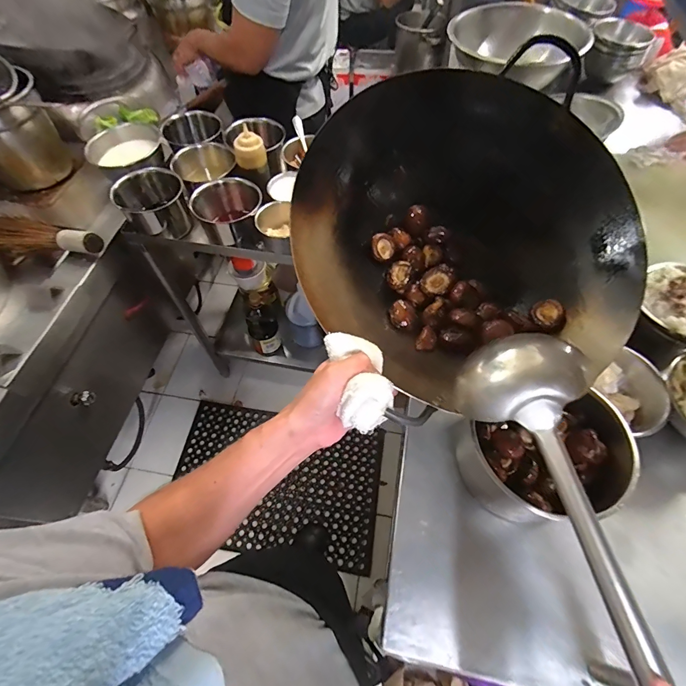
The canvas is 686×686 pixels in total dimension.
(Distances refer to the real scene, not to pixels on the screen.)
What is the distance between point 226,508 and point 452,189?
527 millimetres

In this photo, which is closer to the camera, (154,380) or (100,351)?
(100,351)

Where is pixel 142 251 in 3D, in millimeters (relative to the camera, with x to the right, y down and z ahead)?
(-496, -224, 917)

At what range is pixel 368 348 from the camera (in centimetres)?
39.5

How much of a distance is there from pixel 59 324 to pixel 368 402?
2.531ft

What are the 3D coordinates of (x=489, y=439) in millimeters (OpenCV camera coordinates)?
(196, 129, 494)

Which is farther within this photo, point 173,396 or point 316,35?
point 173,396

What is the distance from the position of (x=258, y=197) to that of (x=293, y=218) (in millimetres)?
511

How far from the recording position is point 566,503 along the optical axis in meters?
0.329

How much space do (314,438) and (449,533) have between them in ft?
0.935

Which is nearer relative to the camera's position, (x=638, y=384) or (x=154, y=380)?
(x=638, y=384)

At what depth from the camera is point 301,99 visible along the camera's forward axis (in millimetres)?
1098

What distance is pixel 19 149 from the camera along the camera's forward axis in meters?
0.858

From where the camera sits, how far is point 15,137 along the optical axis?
83.5 centimetres

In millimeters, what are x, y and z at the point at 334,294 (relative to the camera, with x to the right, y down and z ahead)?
(-11, -61, 470)

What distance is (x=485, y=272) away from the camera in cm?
56.0

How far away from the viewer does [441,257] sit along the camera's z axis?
543mm

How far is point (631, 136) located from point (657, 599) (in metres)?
1.198

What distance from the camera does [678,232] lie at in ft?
2.496

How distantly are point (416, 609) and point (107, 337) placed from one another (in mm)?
910

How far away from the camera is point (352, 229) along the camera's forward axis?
52.1 centimetres

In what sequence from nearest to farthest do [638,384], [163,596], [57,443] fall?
[163,596]
[638,384]
[57,443]

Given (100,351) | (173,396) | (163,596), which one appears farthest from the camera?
(173,396)
